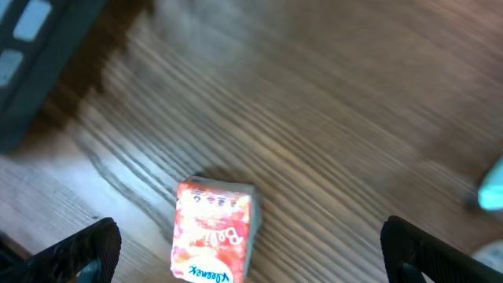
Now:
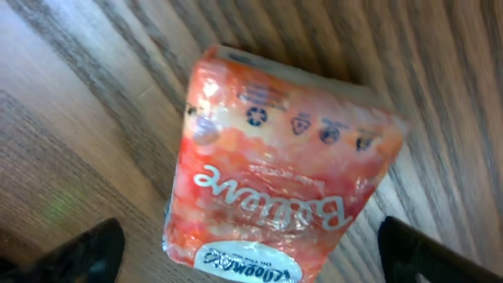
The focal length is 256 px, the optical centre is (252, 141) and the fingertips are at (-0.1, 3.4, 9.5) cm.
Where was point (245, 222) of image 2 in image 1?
[201, 244]
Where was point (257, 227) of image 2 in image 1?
[205, 246]
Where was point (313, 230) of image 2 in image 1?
[227, 245]
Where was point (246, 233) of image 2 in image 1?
[202, 251]
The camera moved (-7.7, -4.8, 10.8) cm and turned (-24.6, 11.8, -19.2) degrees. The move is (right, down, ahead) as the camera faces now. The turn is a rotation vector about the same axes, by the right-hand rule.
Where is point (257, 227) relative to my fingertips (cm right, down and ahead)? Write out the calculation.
In image 1: (205, 246)
Lens distortion: small
Without the rotation = (205, 246) rotated by (24.6, -11.8, 19.2) degrees = (138, 105)
Parallax in y = 105 - 227 = -122 px
Pixels from centre = 105 - 141 = -36 px
Depth = (focal length × move down - pixels from centre × move ahead) / parallax = (256 × (-4.8) - (-36) × 10.8) / (-122) = (-1228.8 - (-388.8)) / (-122) = -840 / (-122) = 6.9 cm
Right of the camera = (x - centre x) × depth / focal length = (257 - 252) × 6.9 / 256 = 0.1 cm
Down from the camera = (y - centre y) × depth / focal length = (227 - 141) × 6.9 / 256 = 2.3 cm
Offset = (right, down, depth) - fingertips = (0.1, 2.3, 6.9) - (-0.1, 3.4, 9.5) = (0.2, -1.1, -2.6) cm
If I closed now, would that point be between the fingertips? no
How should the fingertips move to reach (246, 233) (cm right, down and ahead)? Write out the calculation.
In image 1: (202, 251)
Lens distortion: small
Without the rotation = (202, 251) rotated by (24.6, -11.8, 19.2) degrees = (134, 109)
Parallax in y = 109 - 233 = -124 px
Pixels from centre = 109 - 141 = -32 px
Depth = (focal length × move down - pixels from centre × move ahead) / parallax = (256 × (-4.8) - (-32) × 10.8) / (-124) = (-1228.8 - (-345.6)) / (-124) = -883.2 / (-124) = 7.1 cm
Right of the camera = (x - centre x) × depth / focal length = (246 - 252) × 7.1 / 256 = -0.2 cm
Down from the camera = (y - centre y) × depth / focal length = (233 - 141) × 7.1 / 256 = 2.6 cm
Offset = (right, down, depth) - fingertips = (-0.2, 2.6, 7.1) - (-0.1, 3.4, 9.5) = (-0.1, -0.8, -2.4) cm
If I closed now, would that point be between the fingertips? maybe
